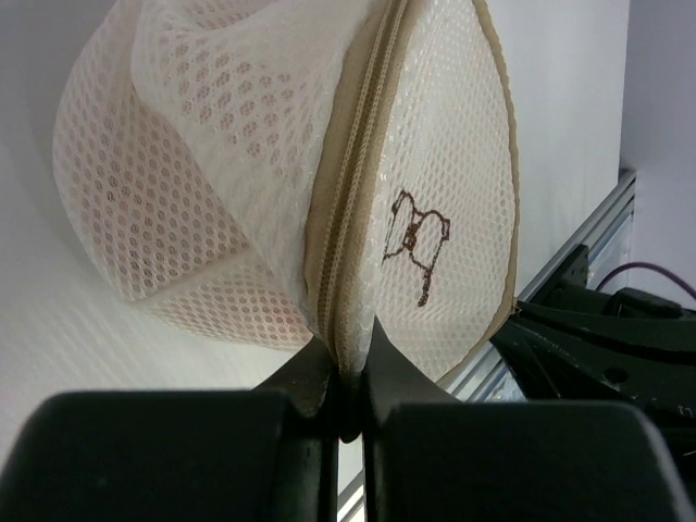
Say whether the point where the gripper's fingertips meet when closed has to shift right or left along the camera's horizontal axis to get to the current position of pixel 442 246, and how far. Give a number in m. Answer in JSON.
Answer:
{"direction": "right", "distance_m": 0.036}

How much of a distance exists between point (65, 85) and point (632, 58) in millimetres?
679

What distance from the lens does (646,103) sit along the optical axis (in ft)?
1.953

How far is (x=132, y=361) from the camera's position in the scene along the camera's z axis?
7.47 inches

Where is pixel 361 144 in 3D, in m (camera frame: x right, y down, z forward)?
(0.002, -0.024, 0.087)

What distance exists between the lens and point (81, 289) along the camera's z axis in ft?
0.556

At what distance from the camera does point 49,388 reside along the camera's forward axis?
169 millimetres

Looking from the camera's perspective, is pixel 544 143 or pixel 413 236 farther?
pixel 544 143

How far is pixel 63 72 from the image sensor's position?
15.1cm

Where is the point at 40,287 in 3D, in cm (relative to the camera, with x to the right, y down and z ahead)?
(-11.9, 0.9, 16.0)

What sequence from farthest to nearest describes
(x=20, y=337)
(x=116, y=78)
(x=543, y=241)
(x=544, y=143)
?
(x=543, y=241) → (x=544, y=143) → (x=20, y=337) → (x=116, y=78)

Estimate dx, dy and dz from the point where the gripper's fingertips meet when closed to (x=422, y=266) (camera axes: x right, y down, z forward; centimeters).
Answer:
(2.8, -1.7, 1.4)

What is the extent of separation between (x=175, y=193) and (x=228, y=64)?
4.6 cm

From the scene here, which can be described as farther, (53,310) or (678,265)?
(678,265)

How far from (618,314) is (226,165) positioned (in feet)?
1.490

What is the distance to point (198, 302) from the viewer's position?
15.4cm

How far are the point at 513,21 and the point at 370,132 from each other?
12.98 inches

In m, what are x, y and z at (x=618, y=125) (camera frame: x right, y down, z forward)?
(0.353, -0.184, 0.563)

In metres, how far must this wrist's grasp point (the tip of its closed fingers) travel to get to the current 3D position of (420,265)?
0.034

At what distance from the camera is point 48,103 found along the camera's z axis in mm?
150

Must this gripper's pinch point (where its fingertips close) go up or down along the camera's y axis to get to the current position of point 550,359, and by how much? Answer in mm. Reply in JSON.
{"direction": "down", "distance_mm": 29}

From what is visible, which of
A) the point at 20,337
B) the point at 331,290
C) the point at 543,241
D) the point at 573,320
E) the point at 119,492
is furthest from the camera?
the point at 543,241

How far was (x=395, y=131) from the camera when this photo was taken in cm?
9.0

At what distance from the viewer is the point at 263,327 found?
6.08 inches

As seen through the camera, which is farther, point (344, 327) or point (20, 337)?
point (20, 337)

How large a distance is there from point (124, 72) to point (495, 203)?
14.5 centimetres

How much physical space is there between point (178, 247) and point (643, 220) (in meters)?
0.765
